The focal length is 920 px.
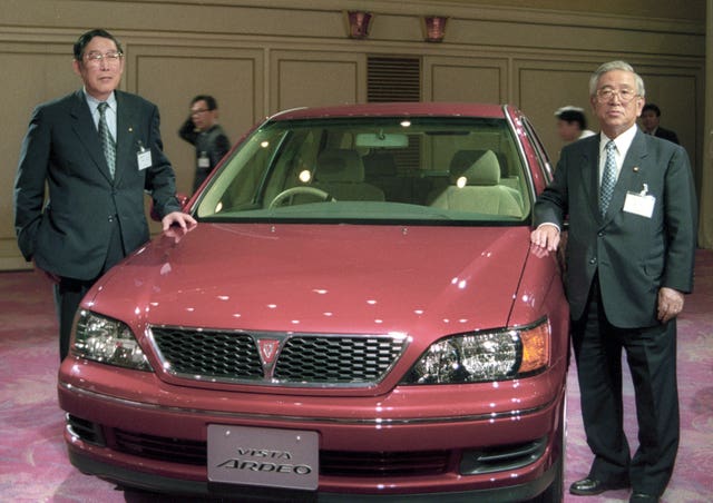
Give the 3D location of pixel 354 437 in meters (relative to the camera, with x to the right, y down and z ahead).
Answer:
(0.00, 0.43, 2.09)

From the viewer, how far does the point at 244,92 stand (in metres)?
9.58

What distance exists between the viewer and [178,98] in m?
9.30

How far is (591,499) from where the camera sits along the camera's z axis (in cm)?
287

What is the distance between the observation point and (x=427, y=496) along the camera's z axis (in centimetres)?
216

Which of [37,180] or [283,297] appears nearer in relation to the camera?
[283,297]

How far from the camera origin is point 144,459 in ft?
7.57

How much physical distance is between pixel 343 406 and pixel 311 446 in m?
0.12

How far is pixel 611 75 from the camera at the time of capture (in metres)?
2.66

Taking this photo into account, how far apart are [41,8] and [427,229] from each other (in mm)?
7065

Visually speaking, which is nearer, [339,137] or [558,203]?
[558,203]

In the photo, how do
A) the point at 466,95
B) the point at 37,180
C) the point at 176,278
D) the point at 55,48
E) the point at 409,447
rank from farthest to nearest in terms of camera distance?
the point at 466,95
the point at 55,48
the point at 37,180
the point at 176,278
the point at 409,447

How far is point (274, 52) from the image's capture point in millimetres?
9648

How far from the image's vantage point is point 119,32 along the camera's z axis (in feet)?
29.7

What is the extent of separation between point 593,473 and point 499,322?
101cm

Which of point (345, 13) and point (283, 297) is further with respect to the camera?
point (345, 13)

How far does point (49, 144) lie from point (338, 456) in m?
1.55

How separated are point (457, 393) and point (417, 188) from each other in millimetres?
1222

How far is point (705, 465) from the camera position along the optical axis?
10.6ft

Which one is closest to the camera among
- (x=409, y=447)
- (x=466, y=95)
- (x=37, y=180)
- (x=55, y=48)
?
(x=409, y=447)

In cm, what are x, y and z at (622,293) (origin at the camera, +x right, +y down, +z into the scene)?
(78, 12, 268)

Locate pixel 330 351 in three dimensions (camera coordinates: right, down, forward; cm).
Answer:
(-6, 24, 216)

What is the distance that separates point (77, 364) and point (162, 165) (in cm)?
108
